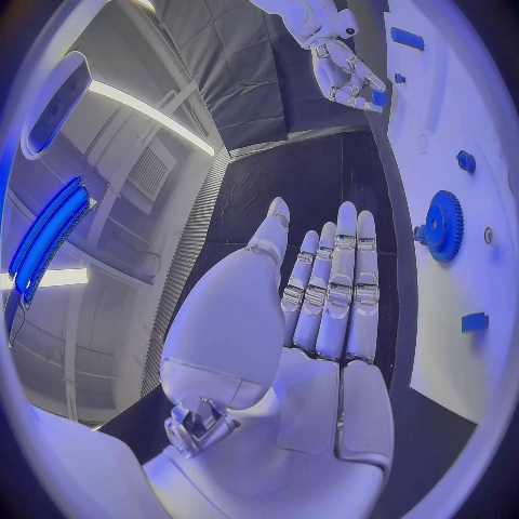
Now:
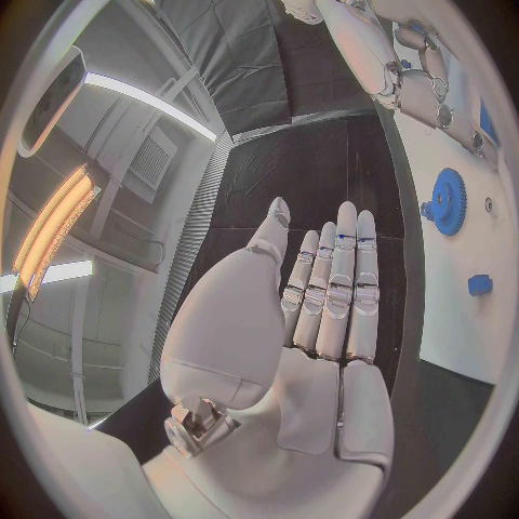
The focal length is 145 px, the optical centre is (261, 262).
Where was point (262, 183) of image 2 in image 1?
[257, 198]
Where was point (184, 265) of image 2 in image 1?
[179, 278]
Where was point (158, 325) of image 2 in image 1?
[152, 338]
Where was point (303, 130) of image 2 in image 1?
[299, 146]
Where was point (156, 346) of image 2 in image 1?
[149, 358]
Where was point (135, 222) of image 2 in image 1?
[132, 232]
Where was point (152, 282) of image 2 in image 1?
[147, 294]
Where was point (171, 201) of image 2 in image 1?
[168, 213]
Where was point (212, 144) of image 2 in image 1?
[210, 158]
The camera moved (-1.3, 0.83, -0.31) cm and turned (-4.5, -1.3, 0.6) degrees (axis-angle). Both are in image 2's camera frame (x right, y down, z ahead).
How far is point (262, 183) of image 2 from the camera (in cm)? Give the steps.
Match in image 1: (257, 198)
Lens distortion: too large to triangulate
Estimated depth ≈ 101.7 cm
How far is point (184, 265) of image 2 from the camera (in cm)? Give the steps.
Match in image 1: (179, 278)
Lens distortion: too large to triangulate
Estimated depth ≈ 137.7 cm
